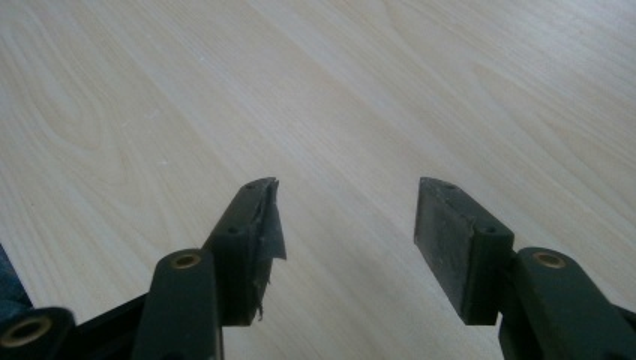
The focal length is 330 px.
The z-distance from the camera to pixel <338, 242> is 16.2 centimeters.
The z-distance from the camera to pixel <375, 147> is 17.8 centimeters.
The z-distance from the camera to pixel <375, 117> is 18.4 centimeters.
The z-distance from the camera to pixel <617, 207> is 16.2 centimeters.
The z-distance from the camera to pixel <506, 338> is 6.9 centimeters.
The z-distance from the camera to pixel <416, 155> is 17.5 centimeters.
